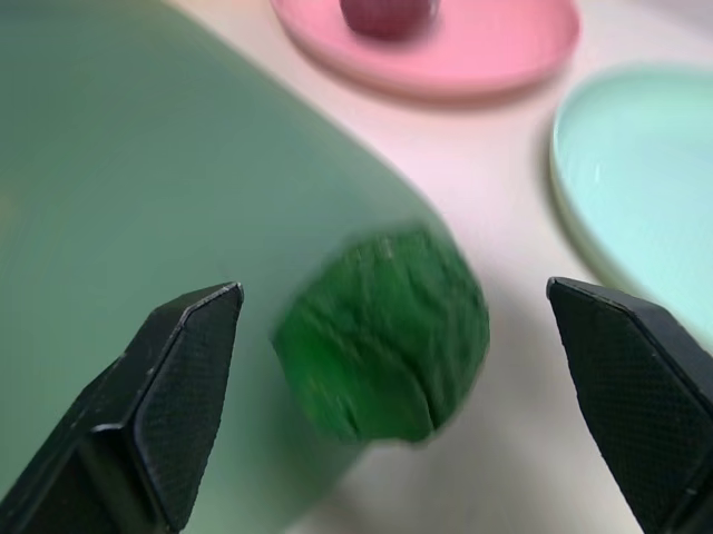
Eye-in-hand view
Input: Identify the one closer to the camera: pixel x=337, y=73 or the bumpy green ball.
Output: the bumpy green ball
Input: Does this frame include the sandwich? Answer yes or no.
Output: no
